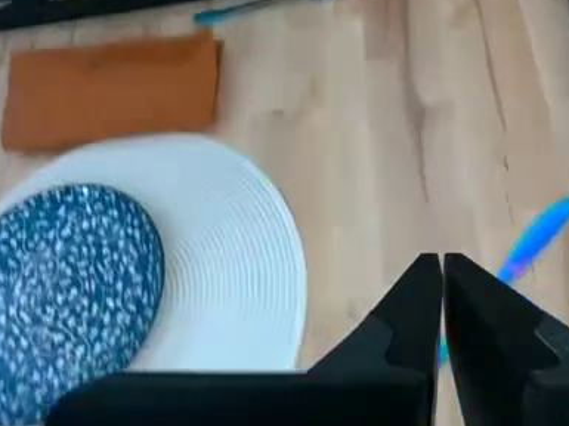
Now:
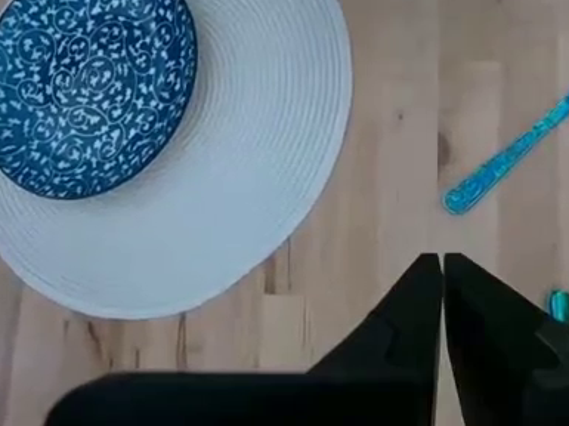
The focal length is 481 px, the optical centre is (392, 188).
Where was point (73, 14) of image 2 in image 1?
[42, 237]
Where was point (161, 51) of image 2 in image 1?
[129, 266]
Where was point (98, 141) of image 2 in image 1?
[61, 360]
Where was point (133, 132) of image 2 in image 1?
[99, 348]
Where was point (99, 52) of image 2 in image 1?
[67, 271]
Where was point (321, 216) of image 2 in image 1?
hidden
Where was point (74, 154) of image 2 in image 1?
[35, 376]
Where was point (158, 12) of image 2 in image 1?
[127, 231]
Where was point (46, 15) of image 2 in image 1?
[16, 240]
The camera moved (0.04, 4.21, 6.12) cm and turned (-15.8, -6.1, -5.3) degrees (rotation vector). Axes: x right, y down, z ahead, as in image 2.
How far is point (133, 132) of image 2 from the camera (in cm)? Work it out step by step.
Same point in image 1: (99, 348)
Lens distortion: small
Without the rotation = (99, 348) rotated by (15.8, 6.1, 5.3) degrees = (169, 183)
Parallax in y = 183 - 132 = 51 px
Pixels from centre = 183 - 188 = -5 px
Depth = (focal length * move down - pixels from centre * move ahead) / parallax = (481 * 4.21 - (-5) * 6.12) / 51 = (2025.01 - (-30.6)) / 51 = 2055.61 / 51 = 40.3 cm
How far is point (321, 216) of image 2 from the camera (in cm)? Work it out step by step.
Same point in image 1: hidden, so can't triangulate
Depth ≈ 36.7 cm
